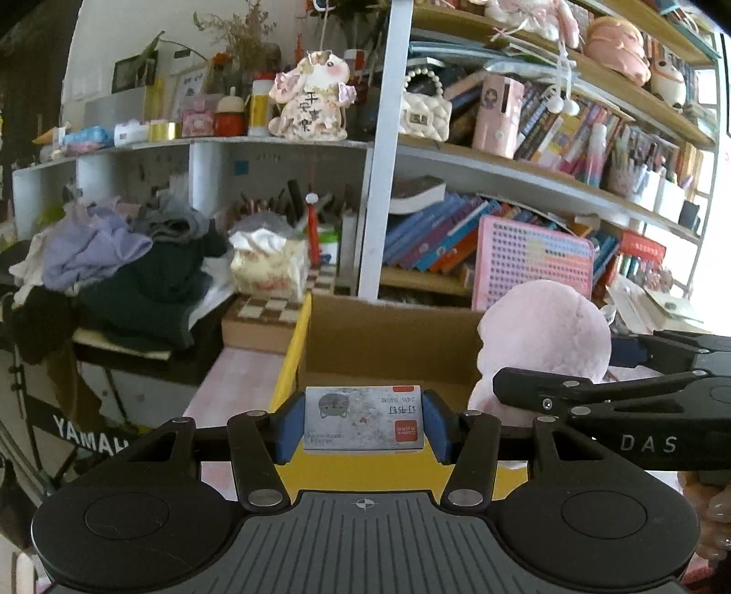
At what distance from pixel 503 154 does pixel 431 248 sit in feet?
0.867

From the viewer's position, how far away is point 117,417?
0.969 m

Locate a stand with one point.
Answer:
(87,437)

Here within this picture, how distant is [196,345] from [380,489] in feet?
1.108

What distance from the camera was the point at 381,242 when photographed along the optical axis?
2.157 ft

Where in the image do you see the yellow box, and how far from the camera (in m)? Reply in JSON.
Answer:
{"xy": [293, 357], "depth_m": 0.295}

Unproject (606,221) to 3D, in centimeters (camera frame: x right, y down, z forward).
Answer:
(72.1, -28.4, 81.6)

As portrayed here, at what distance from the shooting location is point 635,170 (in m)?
0.557

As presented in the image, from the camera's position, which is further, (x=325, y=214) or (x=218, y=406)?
(x=325, y=214)

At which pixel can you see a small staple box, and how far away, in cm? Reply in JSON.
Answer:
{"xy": [362, 418], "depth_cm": 14.1}

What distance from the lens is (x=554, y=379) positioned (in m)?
0.130

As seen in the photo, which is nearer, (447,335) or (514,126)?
(447,335)

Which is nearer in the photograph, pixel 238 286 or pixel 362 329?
pixel 362 329

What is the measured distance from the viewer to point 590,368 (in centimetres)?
14.4

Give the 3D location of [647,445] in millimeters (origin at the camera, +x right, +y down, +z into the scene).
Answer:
(87, 41, 73)

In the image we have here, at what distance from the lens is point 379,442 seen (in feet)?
0.443

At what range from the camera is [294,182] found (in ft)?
2.335

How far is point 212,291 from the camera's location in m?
0.527

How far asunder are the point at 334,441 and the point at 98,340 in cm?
49.8

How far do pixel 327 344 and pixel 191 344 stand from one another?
0.194 metres
